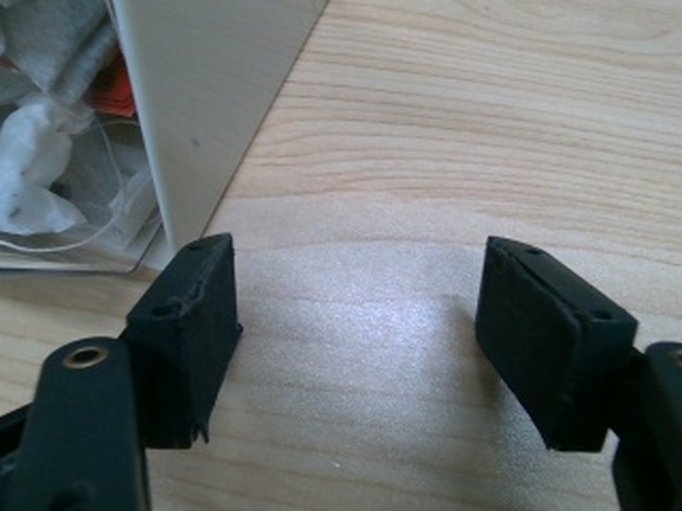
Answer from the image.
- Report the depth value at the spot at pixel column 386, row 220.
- roughly 12.2 centimetres
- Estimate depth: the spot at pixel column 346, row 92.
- roughly 14.5 centimetres
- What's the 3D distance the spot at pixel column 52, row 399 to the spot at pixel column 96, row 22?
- roughly 6.4 centimetres
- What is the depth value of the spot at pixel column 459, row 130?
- roughly 13.9 centimetres
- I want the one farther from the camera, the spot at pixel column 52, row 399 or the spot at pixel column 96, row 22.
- the spot at pixel column 96, row 22
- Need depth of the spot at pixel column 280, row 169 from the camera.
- roughly 12.9 centimetres
